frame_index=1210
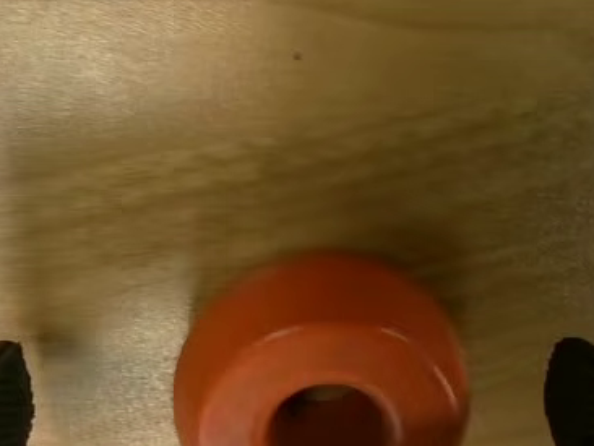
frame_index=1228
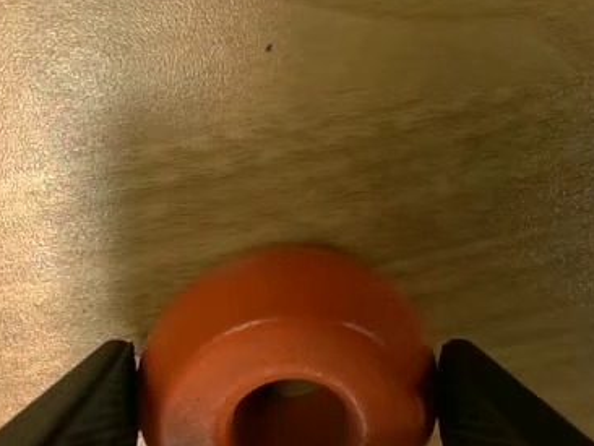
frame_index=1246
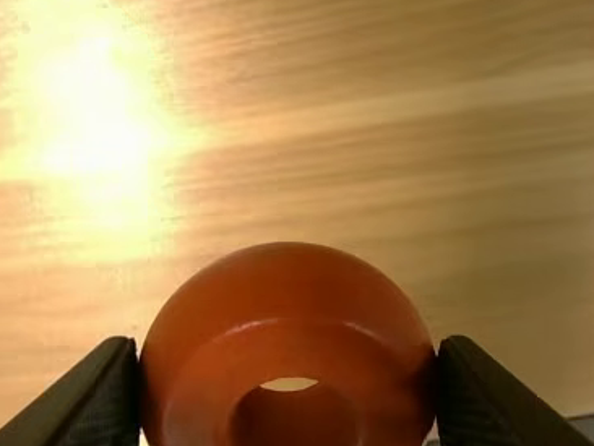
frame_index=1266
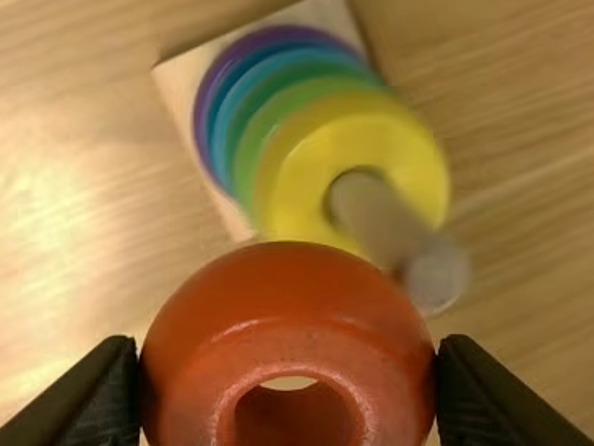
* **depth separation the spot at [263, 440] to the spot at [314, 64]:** 10.0 centimetres
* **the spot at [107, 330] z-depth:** 30.5 centimetres
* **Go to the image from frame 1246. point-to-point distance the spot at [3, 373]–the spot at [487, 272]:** 21.7 centimetres
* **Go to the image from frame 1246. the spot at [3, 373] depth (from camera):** 28.3 centimetres
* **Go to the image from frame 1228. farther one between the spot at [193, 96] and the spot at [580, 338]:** The spot at [580, 338]
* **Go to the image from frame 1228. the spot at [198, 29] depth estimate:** 8.5 centimetres
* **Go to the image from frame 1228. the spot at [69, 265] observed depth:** 9.8 centimetres
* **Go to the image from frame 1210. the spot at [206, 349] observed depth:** 8.9 centimetres
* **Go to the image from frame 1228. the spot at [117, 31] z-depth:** 8.5 centimetres
